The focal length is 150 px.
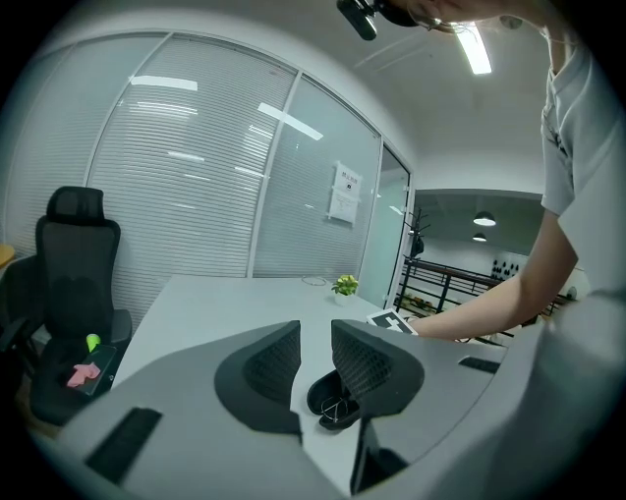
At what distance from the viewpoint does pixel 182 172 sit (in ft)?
1.807

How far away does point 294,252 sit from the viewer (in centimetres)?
101.3

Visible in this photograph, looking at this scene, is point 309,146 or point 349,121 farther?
point 349,121

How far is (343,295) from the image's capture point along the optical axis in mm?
680

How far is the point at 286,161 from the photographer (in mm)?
856

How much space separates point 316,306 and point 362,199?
1.064 metres

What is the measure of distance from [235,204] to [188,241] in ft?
1.046

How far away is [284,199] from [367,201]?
83.7cm

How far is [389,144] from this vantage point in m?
1.399

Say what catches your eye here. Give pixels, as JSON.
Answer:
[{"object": "case", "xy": [327, 403]}]

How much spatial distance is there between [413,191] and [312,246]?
192.4 cm

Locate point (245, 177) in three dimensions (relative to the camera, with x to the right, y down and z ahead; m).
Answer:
(-0.381, -0.409, 0.742)

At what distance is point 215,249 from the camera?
0.727 m

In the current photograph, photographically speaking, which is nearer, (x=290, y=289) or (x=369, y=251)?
(x=290, y=289)

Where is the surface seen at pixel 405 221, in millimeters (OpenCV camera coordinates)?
(1317, -407, 1900)

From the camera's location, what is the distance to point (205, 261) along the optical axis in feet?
2.318

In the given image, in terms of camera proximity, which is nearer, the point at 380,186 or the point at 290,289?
the point at 290,289

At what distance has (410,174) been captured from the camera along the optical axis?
1837 millimetres
